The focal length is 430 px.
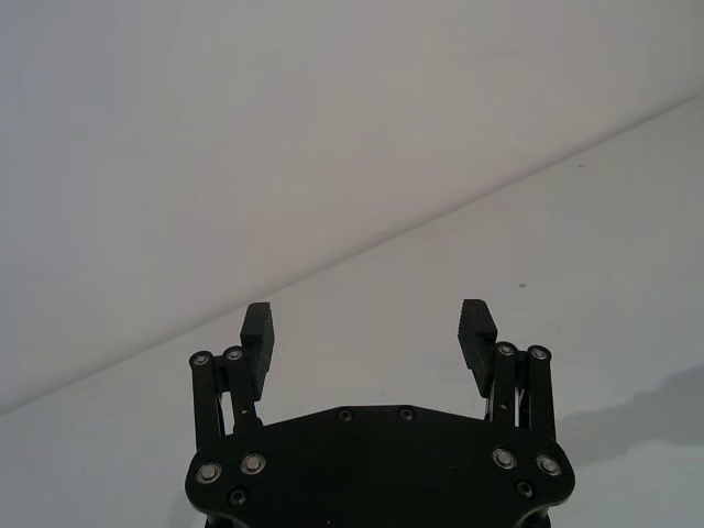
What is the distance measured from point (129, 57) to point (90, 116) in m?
0.049

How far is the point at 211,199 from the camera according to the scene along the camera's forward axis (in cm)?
36.5

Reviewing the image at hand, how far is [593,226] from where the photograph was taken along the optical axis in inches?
16.20

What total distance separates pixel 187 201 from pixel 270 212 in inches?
2.86

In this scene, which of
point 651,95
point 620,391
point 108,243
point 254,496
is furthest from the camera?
point 651,95

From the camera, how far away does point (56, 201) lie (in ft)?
1.022

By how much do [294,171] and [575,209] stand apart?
0.288 metres

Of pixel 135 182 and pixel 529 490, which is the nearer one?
pixel 529 490

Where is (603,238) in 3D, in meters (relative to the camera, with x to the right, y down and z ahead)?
(0.230, -0.025, 0.392)

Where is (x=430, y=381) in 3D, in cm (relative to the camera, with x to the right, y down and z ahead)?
(5.6, 8.1, 30.2)

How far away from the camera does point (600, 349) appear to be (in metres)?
0.292

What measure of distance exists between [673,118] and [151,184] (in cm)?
66.1

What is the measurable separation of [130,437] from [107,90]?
0.252m

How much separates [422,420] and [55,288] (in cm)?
33.6

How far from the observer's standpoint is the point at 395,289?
0.387 meters

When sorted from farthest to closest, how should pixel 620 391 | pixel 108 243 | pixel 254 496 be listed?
pixel 108 243
pixel 620 391
pixel 254 496

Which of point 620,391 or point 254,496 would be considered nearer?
point 254,496

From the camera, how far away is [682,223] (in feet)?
1.259

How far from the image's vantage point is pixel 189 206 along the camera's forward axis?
1.177 feet

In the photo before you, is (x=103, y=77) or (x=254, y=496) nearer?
(x=254, y=496)

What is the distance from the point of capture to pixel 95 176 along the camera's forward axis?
316 mm

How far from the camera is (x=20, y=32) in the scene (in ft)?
0.870

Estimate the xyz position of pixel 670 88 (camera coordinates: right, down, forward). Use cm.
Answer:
(44.6, -24.7, 59.8)
